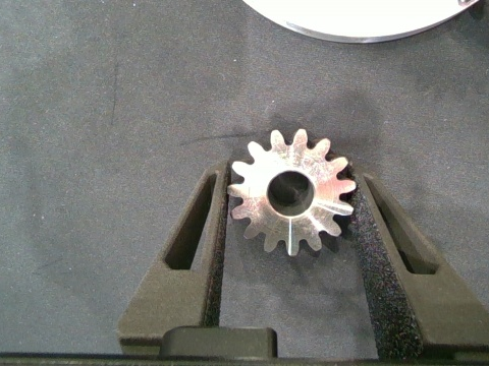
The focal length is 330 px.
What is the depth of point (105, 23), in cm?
12.8
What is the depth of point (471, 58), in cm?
12.7
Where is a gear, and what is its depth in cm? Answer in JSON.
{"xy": [290, 189], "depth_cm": 12.7}
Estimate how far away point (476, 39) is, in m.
0.126
